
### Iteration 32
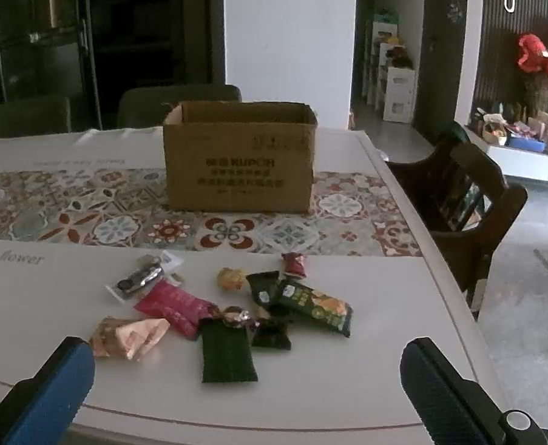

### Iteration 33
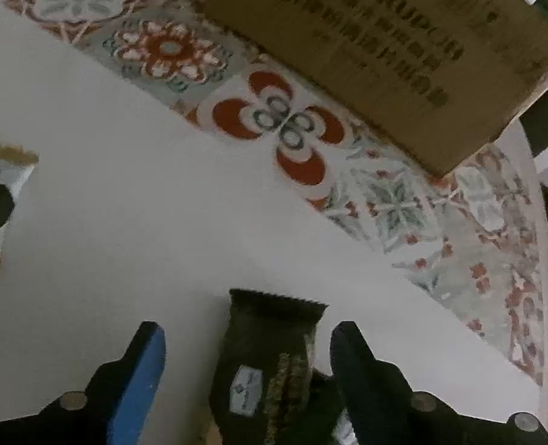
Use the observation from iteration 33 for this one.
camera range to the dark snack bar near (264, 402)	12.2 cm
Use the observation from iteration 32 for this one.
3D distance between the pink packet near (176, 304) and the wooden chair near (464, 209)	70.2 cm
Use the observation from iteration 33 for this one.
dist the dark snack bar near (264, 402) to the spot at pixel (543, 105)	341.8 cm
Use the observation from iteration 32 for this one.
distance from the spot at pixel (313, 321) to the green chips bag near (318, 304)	2.4 cm
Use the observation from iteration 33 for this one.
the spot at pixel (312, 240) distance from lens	19.3 cm
